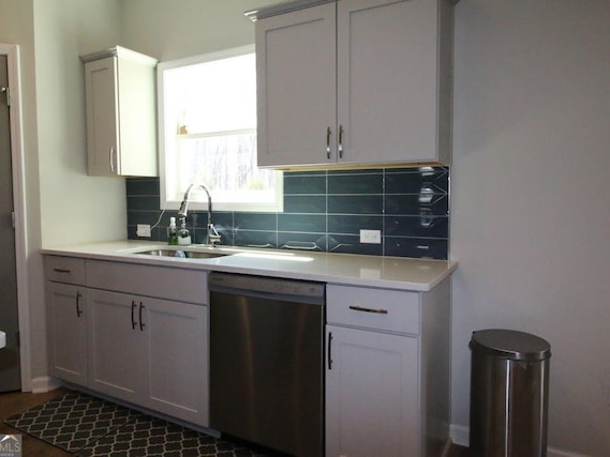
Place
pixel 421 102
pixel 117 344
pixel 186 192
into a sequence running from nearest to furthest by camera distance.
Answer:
pixel 421 102
pixel 117 344
pixel 186 192

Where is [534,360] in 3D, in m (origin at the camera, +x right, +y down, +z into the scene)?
(0.94, 0.54, 1.87)

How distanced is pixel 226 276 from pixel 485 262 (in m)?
1.28

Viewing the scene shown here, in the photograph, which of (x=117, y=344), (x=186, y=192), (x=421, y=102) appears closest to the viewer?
(x=421, y=102)

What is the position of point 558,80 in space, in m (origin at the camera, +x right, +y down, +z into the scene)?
(1.14, -0.67, 2.07)

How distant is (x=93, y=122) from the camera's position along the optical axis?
3134 mm

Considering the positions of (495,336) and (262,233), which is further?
(262,233)

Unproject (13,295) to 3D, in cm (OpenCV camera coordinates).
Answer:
(-188, 43, 289)

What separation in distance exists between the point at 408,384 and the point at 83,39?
3.08 m

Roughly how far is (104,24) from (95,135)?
0.87m

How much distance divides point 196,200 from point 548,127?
221 centimetres

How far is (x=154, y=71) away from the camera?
10.6 ft

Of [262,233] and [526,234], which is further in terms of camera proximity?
[262,233]

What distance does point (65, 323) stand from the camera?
9.39 feet

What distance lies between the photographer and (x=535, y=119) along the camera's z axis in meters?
2.13

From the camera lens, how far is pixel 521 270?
219cm

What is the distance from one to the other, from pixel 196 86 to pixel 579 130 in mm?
2389

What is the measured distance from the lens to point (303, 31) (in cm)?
226

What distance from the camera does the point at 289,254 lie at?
8.76ft

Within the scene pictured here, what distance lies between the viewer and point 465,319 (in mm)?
2320

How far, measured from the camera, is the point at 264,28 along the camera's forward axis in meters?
2.36

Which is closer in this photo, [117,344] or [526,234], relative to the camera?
[526,234]

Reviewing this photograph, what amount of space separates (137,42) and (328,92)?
191 centimetres
